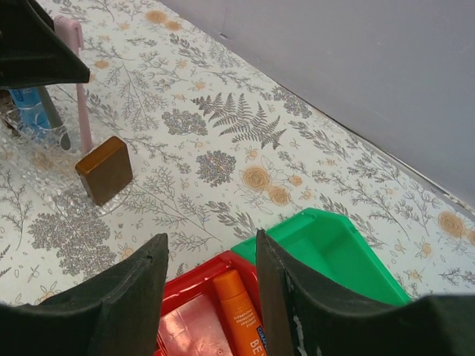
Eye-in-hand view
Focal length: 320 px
What lateral offset separates the pink toothbrush from the gripper's fingertips, in cm? Answer in JSON. Use signs: + is right.
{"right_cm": -12.9}

How far must the arm move sideways so the gripper is aligned with the orange tube, in cm? Answer in JSON. Count right as positive.
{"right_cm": 2.9}

Forward gap along the tool axis between gripper tips and the pink toothbrush, in cm? Answer in JSON.
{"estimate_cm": 21.5}

so is the blue toothpaste left of the tool tip or what
Answer in JSON.
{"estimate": true}

